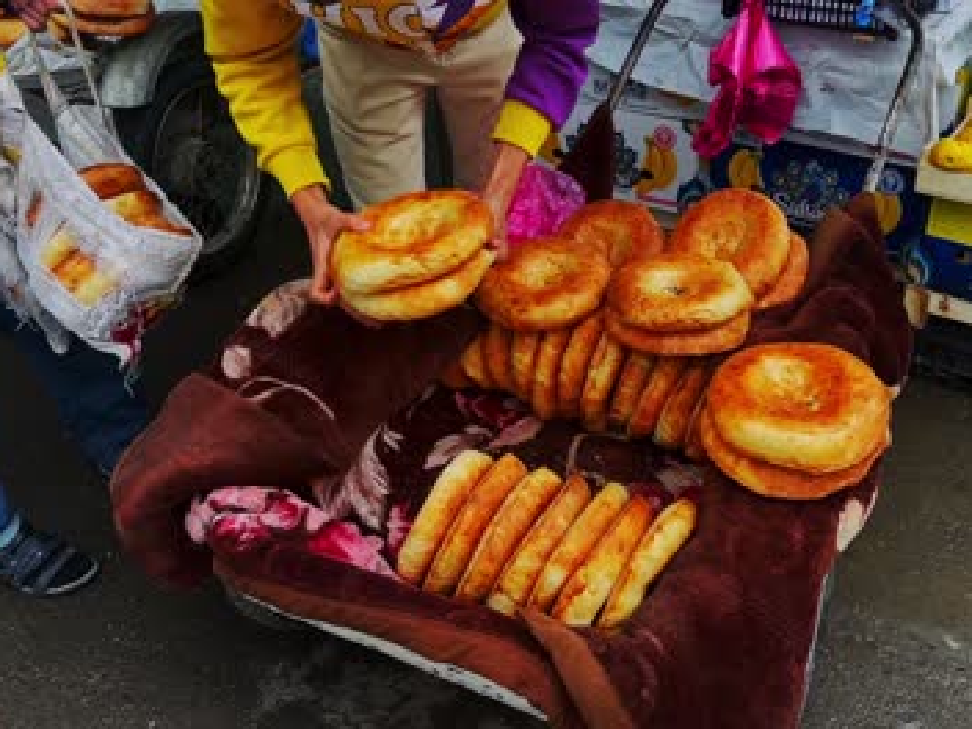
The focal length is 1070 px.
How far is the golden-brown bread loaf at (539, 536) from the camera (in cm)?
194.9
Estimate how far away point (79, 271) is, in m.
2.395
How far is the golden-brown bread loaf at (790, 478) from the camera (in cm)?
196.1
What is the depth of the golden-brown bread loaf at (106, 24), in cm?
353.7
